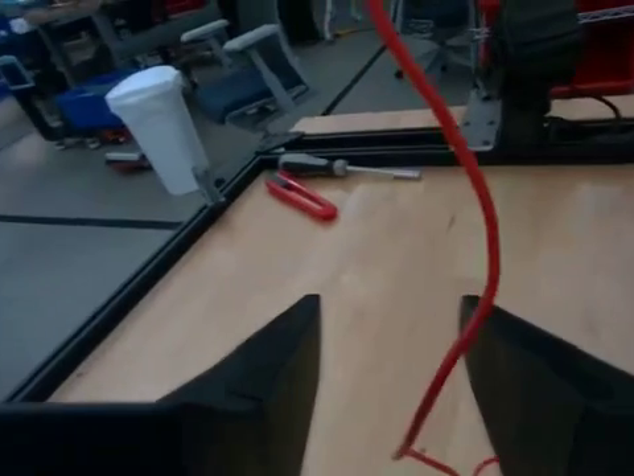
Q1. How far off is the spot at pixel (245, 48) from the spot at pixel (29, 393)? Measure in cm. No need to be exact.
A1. 167

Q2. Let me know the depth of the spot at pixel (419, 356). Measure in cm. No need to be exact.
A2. 32

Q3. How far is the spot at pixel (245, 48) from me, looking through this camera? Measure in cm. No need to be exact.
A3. 178

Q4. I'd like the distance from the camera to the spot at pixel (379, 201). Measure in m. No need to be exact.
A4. 0.50

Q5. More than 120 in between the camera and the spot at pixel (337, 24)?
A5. yes

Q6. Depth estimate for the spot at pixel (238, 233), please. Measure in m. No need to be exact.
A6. 0.53

